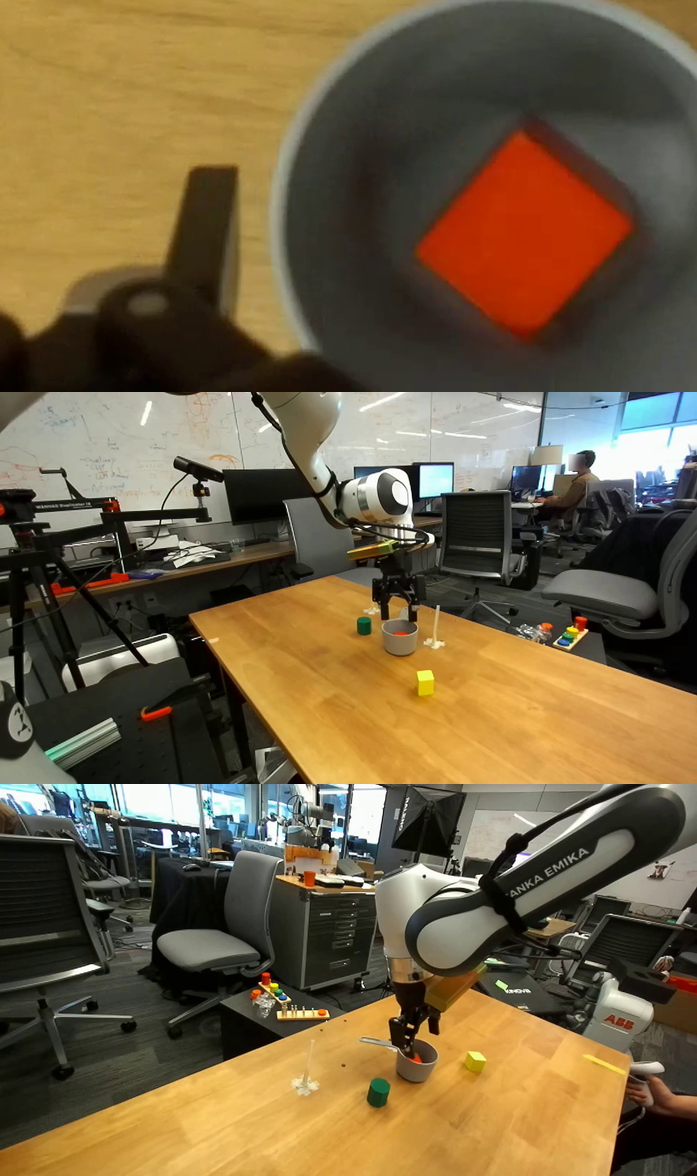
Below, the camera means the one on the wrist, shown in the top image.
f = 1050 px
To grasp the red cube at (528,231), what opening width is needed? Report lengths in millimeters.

Roughly 29 millimeters

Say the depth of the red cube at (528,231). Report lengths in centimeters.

Roughly 19.9 centimeters

